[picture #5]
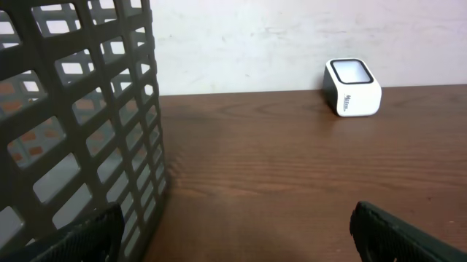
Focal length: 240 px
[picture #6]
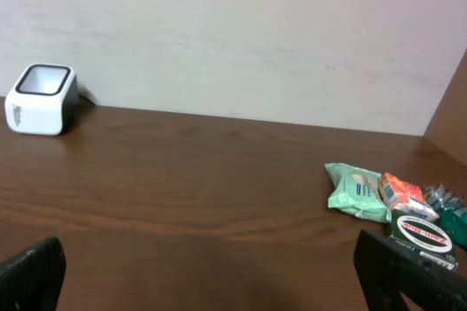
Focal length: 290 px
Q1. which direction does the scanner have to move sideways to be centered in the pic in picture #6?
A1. right

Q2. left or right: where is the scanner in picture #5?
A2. right

